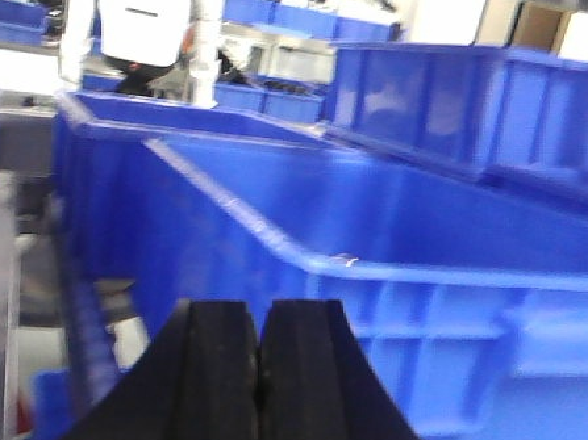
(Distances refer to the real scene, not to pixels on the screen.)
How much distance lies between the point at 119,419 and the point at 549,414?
313 millimetres

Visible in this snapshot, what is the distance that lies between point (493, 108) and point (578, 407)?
0.522m

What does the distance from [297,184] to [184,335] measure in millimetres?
624

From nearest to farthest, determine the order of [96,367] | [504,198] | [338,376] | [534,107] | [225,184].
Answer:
[338,376] → [96,367] → [504,198] → [225,184] → [534,107]

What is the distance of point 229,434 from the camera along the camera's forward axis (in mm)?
86

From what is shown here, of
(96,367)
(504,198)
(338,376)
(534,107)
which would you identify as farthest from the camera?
(534,107)

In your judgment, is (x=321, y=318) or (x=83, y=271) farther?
(x=83, y=271)

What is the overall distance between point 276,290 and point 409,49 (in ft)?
2.342

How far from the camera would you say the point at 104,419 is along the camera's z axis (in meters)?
0.082

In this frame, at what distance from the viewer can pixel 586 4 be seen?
50.96 inches

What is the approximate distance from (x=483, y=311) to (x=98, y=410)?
253 mm

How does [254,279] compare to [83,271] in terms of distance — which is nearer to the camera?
[254,279]

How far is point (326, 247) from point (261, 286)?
449 millimetres

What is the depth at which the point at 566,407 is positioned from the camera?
351mm

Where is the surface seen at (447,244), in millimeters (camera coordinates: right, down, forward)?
(151, 24, 662)

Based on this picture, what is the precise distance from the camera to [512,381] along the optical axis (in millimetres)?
332

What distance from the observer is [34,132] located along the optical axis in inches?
45.69

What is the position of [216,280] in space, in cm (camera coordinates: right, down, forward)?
(-4.6, 3.6, 38.8)

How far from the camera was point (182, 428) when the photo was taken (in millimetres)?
85

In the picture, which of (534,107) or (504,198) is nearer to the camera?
(504,198)

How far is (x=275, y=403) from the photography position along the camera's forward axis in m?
0.089

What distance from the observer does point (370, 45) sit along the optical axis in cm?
102.1

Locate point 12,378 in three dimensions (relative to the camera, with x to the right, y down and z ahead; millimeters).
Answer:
(-193, 109, 449)
